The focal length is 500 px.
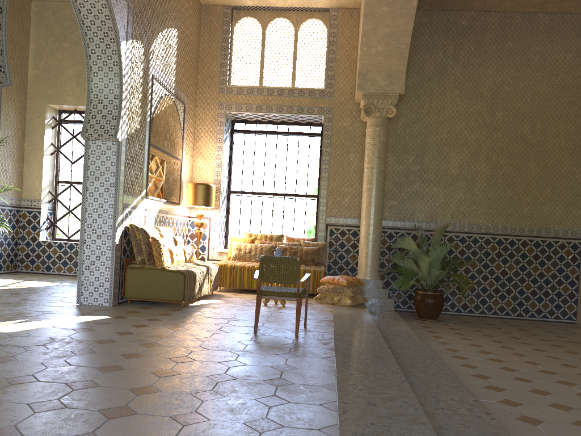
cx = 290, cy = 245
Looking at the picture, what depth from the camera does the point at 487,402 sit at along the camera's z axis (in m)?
6.14

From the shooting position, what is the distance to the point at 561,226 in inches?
537

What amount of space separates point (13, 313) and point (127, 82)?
4.68 metres

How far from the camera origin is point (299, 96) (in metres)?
14.1

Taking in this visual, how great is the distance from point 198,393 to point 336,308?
670 centimetres

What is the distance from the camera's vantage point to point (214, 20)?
1429cm

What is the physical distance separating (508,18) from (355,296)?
8.77 meters

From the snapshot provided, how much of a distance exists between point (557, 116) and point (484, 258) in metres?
4.29

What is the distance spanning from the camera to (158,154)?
12053 millimetres

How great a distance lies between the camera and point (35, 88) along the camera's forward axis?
48.3ft

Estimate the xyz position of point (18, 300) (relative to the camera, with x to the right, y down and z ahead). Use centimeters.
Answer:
(-518, 104, 956)

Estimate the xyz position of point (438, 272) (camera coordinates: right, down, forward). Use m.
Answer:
(3.72, 0.66, 12.65)

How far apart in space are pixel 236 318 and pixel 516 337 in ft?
20.4

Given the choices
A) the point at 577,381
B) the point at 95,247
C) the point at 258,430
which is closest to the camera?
the point at 258,430

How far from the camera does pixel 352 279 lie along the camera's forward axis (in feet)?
39.1

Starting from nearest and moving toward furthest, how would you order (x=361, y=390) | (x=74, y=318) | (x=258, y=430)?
(x=258, y=430) → (x=361, y=390) → (x=74, y=318)

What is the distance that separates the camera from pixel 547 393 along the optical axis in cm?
670

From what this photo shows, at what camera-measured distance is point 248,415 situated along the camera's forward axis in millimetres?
4203

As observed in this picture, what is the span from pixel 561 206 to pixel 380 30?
6761 mm

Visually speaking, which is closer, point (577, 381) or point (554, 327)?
point (577, 381)

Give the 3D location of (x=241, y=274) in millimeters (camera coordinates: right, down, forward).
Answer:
(-1251, 732, 12958)

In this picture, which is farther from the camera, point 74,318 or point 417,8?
point 417,8

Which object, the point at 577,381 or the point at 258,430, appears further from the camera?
the point at 577,381
